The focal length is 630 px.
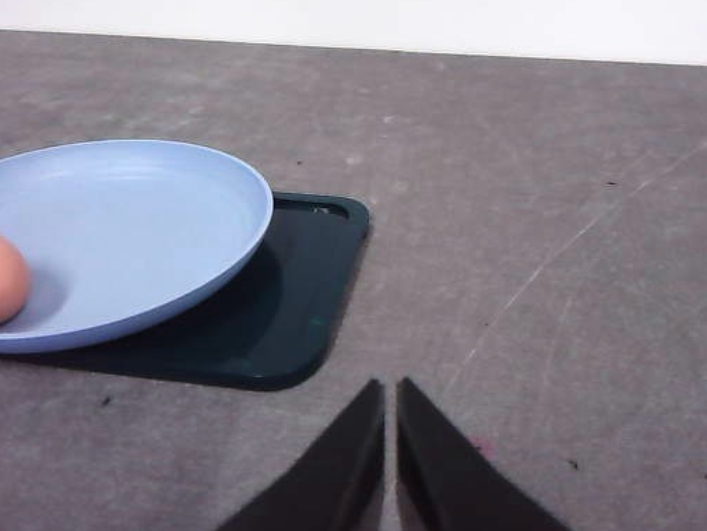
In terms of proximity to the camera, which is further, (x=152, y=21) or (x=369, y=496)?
(x=152, y=21)

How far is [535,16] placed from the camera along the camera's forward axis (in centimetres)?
64.7

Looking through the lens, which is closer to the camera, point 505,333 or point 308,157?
point 505,333

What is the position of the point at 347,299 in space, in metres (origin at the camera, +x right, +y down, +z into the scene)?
(-0.003, 0.018, 0.333)

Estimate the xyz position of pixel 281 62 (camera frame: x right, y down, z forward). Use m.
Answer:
(-0.074, -0.211, 0.655)

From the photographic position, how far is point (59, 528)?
0.756 ft

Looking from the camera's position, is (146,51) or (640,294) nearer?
(640,294)

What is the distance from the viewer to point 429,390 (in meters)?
0.281

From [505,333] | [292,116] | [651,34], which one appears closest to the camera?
[505,333]

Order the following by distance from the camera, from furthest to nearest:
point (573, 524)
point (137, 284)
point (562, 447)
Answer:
point (137, 284), point (562, 447), point (573, 524)

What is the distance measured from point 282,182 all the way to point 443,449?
0.363 metres

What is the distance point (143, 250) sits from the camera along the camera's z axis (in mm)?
357

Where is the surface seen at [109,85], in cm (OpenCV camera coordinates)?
(-22.4, -16.6, 59.3)

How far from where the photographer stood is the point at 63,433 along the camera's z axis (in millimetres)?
265

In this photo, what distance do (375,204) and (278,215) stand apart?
6.4cm

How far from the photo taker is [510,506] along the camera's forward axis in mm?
78

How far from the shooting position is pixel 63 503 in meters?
0.238

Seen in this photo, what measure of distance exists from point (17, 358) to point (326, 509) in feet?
0.883

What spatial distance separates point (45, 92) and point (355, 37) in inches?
12.32

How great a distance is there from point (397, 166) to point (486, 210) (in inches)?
3.31

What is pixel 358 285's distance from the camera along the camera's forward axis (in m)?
0.343

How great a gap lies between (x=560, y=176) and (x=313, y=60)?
1.061ft

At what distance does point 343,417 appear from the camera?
0.347 feet
